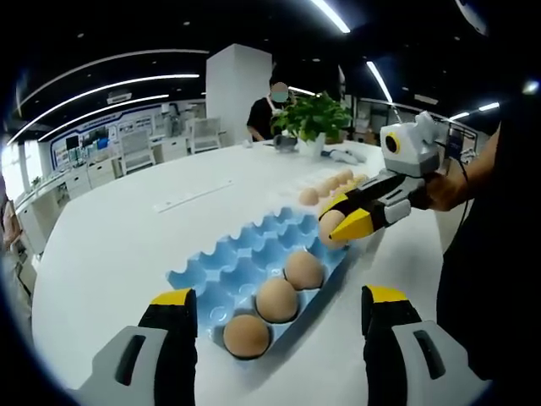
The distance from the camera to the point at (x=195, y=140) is 2.45 m.
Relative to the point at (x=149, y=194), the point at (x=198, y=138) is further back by 2.02 m.
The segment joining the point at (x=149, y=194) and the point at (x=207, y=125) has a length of 2.61 m.
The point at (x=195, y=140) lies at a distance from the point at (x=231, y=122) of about 0.84 m.
